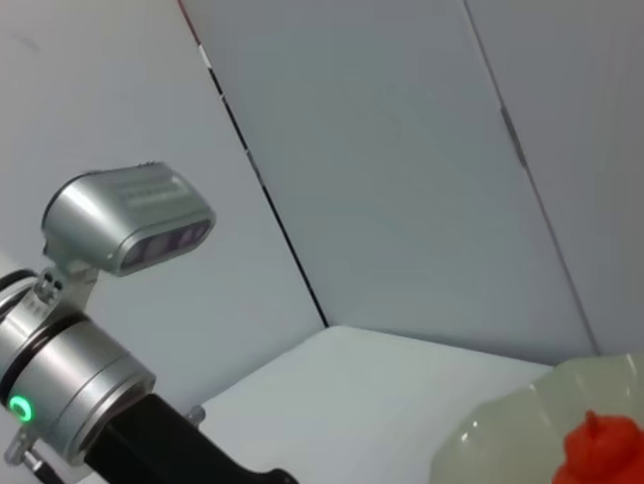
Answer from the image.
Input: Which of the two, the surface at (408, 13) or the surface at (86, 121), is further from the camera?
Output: The surface at (86, 121)
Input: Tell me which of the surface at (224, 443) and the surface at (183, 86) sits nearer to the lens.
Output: The surface at (224, 443)
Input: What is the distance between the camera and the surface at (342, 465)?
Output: 67.7 centimetres
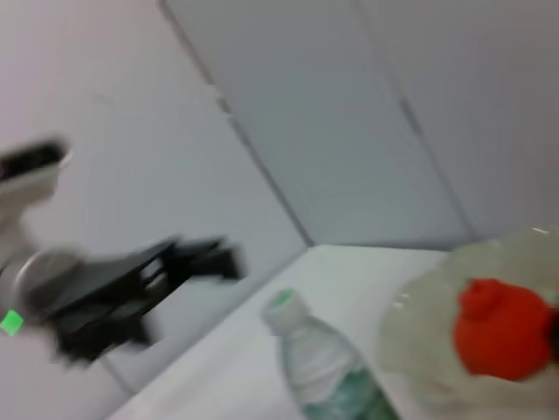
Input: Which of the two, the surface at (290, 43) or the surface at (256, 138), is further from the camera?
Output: The surface at (256, 138)
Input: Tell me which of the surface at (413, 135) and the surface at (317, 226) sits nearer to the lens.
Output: The surface at (413, 135)
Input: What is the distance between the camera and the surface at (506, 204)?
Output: 58.4 centimetres
